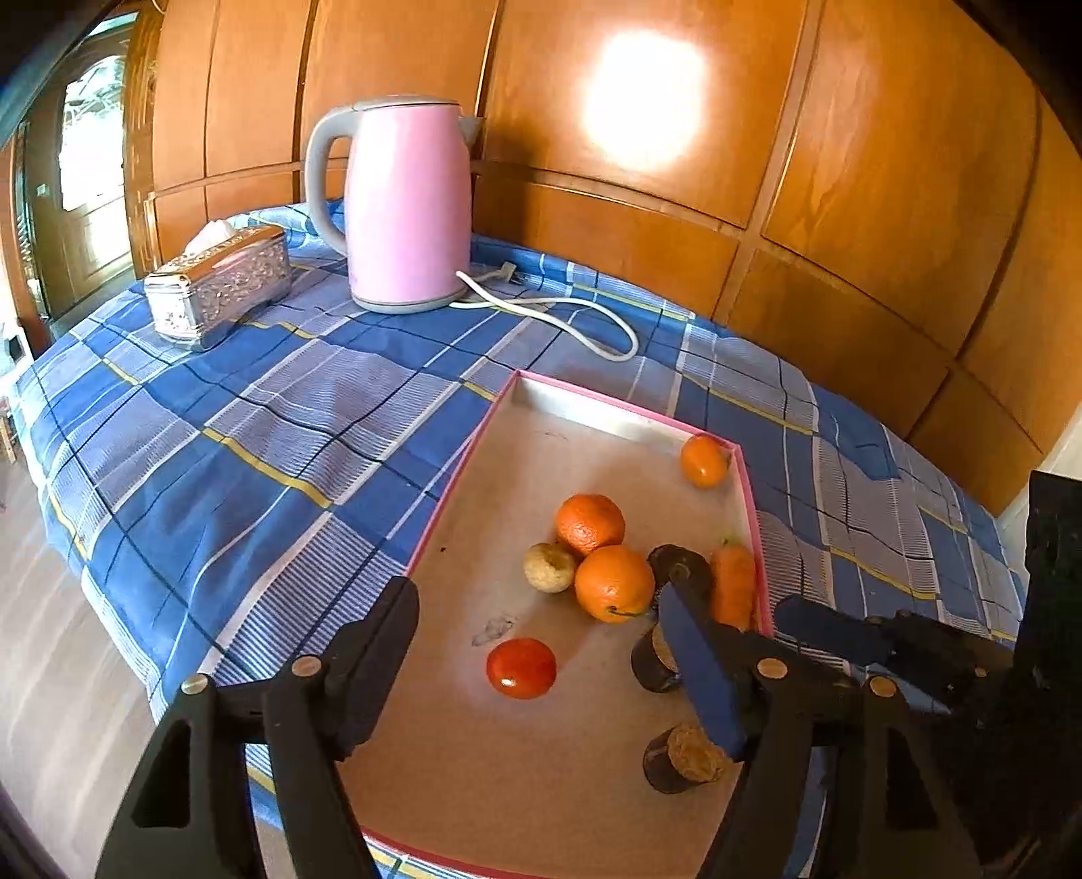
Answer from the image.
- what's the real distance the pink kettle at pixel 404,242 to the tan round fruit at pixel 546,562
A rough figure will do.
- About 35 centimeters.
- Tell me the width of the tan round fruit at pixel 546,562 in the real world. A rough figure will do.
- About 3 centimeters.
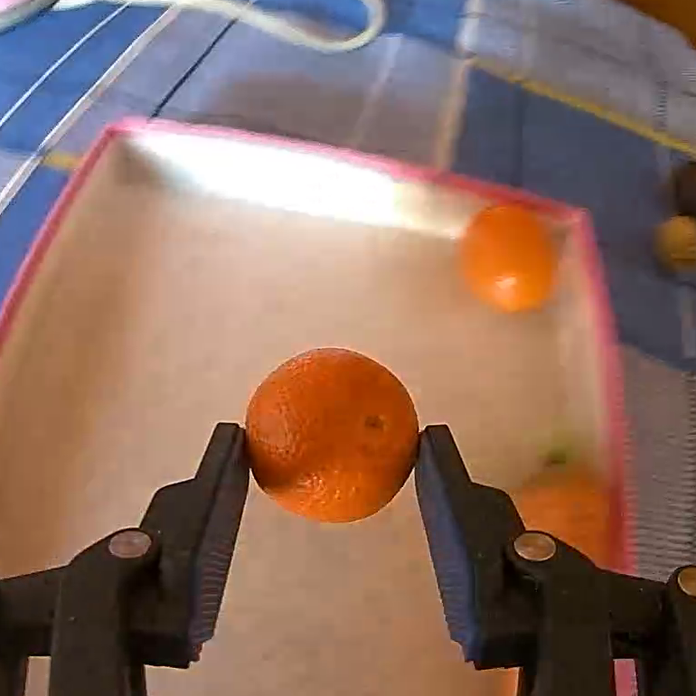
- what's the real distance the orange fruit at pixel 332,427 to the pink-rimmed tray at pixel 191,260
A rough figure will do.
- About 11 centimeters.
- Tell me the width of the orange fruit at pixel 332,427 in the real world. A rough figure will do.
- About 4 centimeters.
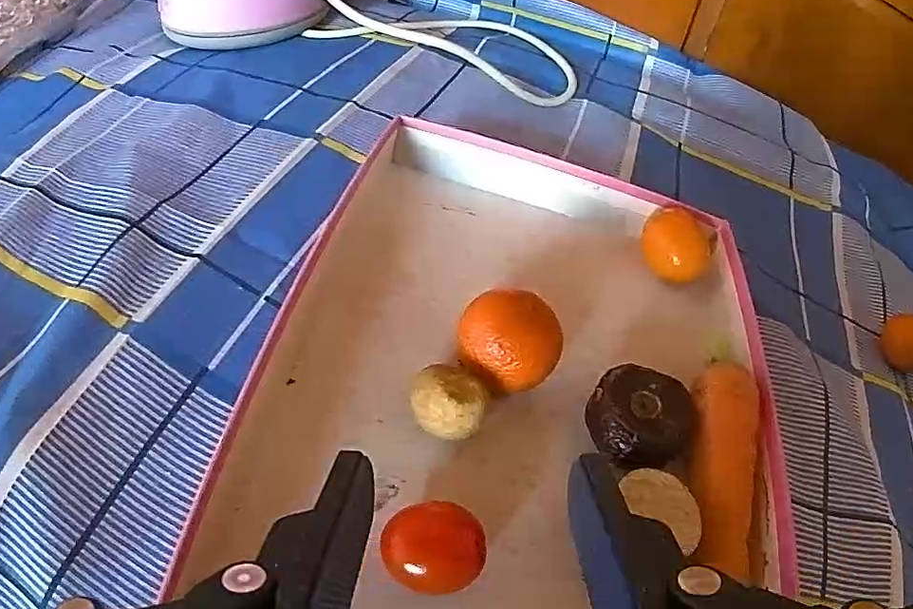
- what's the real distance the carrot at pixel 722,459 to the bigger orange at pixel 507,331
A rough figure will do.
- About 9 centimeters.
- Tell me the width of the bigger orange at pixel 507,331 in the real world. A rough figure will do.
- About 4 centimeters.
